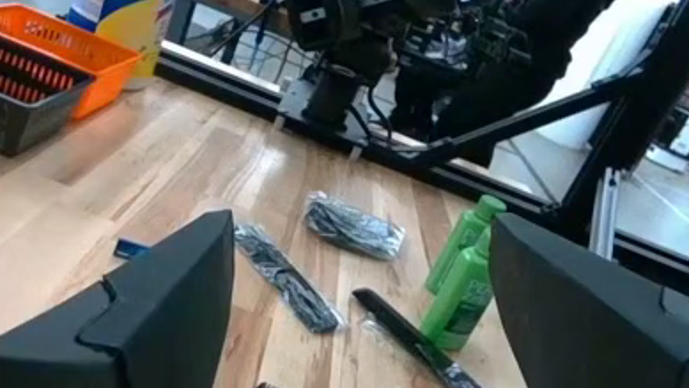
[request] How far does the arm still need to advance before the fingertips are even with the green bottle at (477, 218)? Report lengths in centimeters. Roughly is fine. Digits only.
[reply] 32
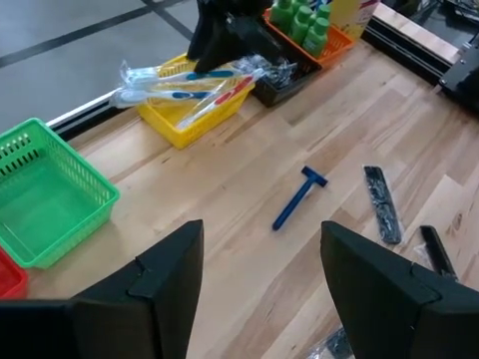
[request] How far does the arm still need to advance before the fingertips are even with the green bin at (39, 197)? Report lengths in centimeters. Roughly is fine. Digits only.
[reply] 26
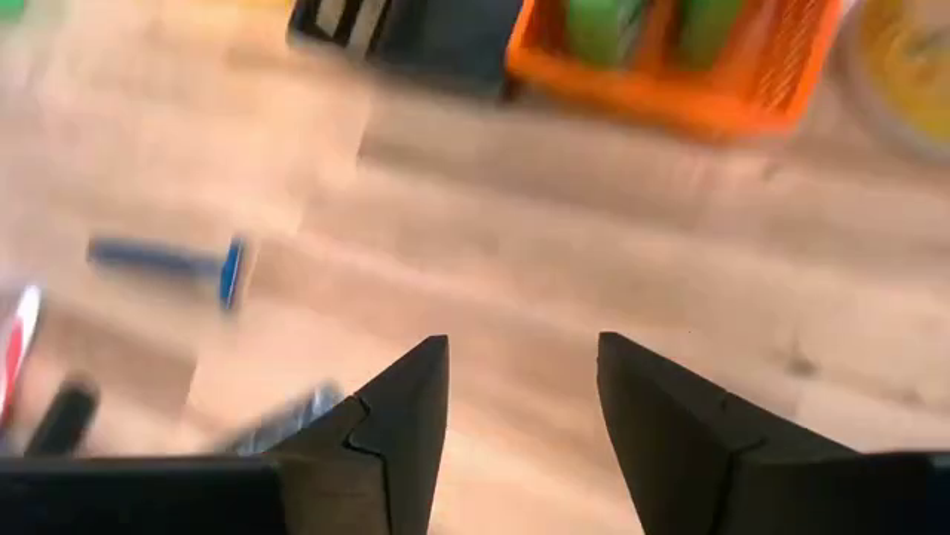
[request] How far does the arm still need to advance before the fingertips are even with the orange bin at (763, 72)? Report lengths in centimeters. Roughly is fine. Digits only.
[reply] 14
